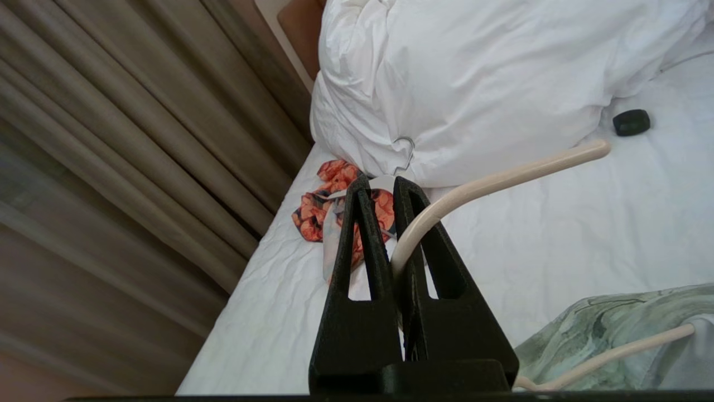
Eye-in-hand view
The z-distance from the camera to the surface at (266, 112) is 1.86m.
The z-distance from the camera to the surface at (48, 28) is 1.17m.
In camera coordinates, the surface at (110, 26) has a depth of 1.37m.
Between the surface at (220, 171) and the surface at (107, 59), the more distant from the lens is the surface at (220, 171).
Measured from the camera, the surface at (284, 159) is 1.93m away.
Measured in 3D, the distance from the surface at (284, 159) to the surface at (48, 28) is 1.05m.
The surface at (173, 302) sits 1.50m from the camera.
